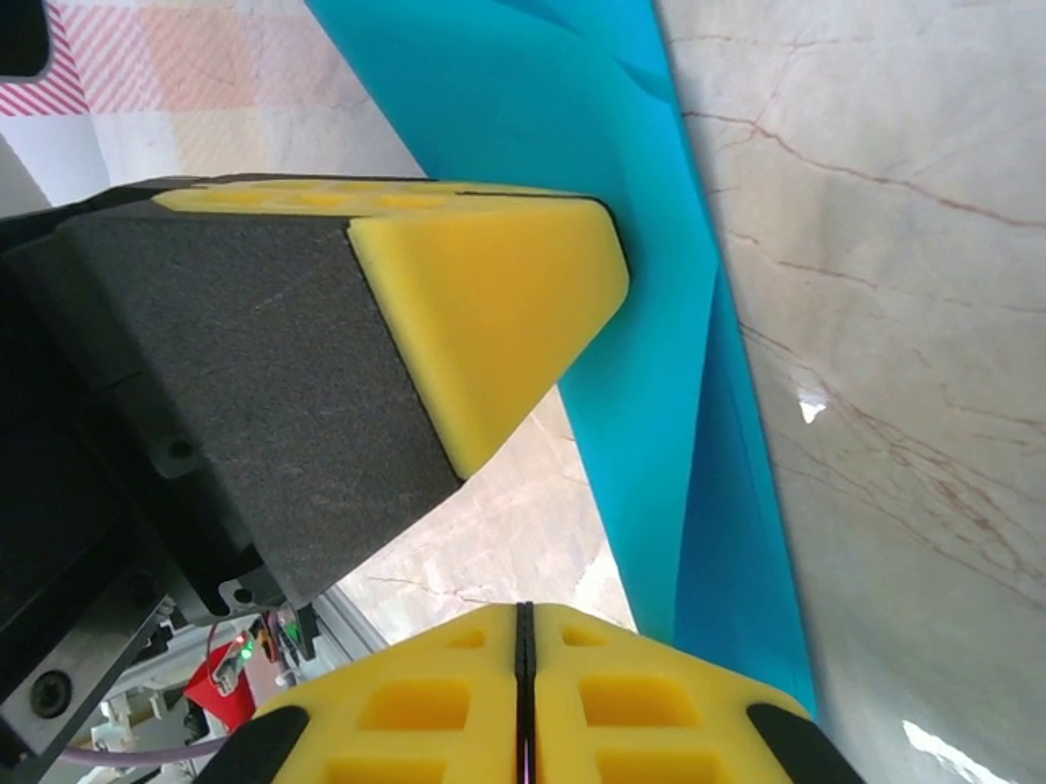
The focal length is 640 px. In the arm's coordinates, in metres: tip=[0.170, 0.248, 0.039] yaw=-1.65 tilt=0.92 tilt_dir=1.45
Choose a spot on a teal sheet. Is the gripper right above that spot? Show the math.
Teal sheet: pixel (502, 90)
Spot straight below the gripper: (669, 551)
Error right in the picture ≈ -0.041 m
Error up in the picture ≈ 0.073 m
Picture right, in the arm's axes = (cos(yaw), sin(yaw)) = (cos(-1.65), sin(-1.65)) = (-0.079, -0.997)
Picture up, in the arm's axes = (-sin(yaw), cos(yaw)) = (0.997, -0.079)
Move = error right × picture right + error up × picture up = -0.041 × (-0.079, -0.997) + 0.073 × (0.997, -0.079) = (0.076, 0.035) m
Target = tip + move = (0.170, 0.248) + (0.076, 0.035) = (0.246, 0.283) m
Distance to move = √(0.076² + 0.035²) = 0.084 m
Lined up (within 0.02 m)? 0.084 ≥ 0.02, so no
